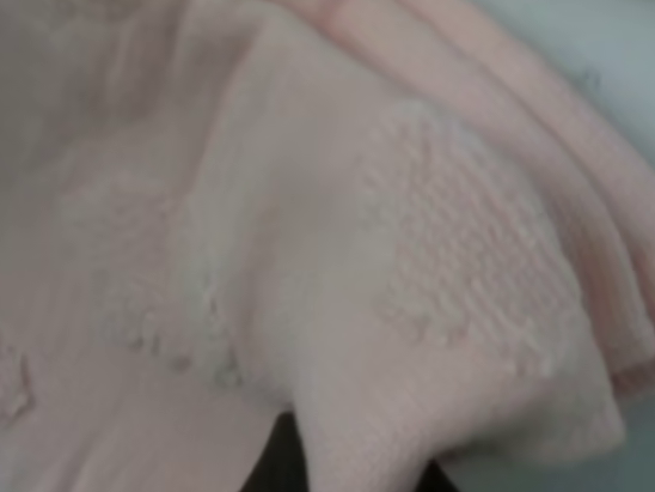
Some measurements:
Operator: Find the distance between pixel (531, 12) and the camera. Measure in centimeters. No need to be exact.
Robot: I'd estimate 13 centimeters.
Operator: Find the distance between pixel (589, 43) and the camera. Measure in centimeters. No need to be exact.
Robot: I'd estimate 13 centimeters.
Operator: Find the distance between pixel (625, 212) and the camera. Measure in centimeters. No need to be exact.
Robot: I'd estimate 12 centimeters.
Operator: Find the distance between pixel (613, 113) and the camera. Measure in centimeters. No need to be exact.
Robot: I'd estimate 13 centimeters.
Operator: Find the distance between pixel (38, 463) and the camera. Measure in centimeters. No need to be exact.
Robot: I'd estimate 15 centimeters.
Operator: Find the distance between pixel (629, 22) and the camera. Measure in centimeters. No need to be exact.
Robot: I'd estimate 13 centimeters.
